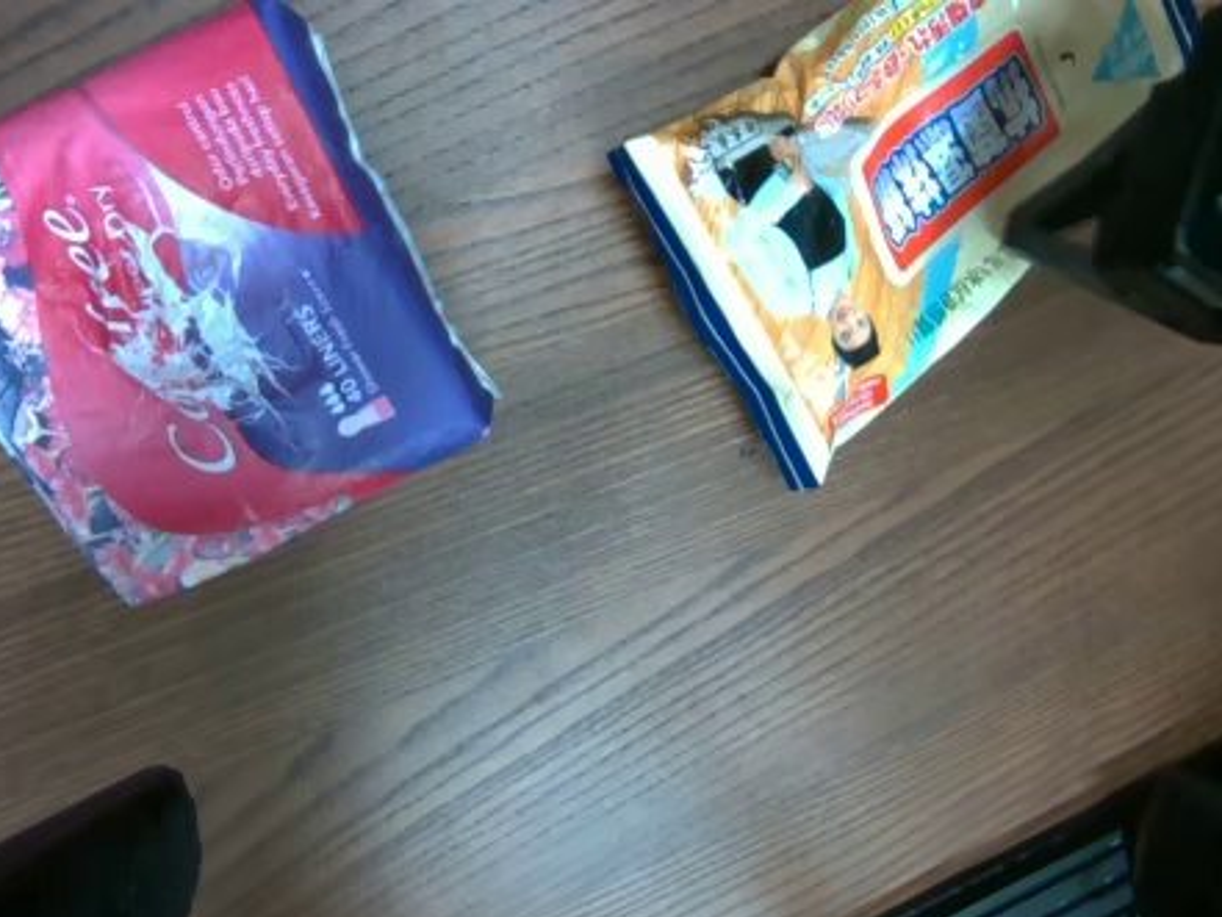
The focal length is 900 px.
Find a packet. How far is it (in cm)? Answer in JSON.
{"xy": [145, 261], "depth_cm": 23.0}
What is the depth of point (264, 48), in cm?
22.8
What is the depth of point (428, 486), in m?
0.324
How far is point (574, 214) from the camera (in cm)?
31.2
